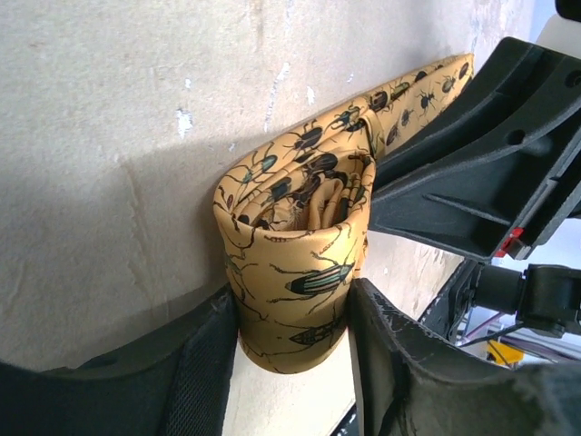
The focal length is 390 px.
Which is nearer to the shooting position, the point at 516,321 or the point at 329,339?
the point at 329,339

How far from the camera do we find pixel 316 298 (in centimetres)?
12.7

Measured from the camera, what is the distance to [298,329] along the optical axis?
13.2cm

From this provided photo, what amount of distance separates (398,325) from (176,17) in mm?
109

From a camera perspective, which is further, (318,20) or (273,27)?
(318,20)

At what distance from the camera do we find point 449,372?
6.3 centimetres

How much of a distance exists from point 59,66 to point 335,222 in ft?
0.319

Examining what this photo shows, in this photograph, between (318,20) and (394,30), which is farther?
(394,30)

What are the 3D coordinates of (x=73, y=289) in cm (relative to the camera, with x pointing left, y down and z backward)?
(6.0, 2.0, -11.2)

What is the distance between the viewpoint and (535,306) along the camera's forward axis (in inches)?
18.29

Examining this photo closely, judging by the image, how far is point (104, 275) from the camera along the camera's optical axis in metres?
0.118

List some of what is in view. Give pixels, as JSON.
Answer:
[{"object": "yellow tie", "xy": [294, 227]}]

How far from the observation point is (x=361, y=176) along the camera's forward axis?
153 mm

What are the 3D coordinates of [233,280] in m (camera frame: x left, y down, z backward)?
(0.019, 0.021, -0.134)

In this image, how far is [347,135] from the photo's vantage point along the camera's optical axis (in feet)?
0.626

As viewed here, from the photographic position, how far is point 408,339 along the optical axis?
8.7 centimetres

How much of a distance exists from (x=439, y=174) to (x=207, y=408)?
13.2cm
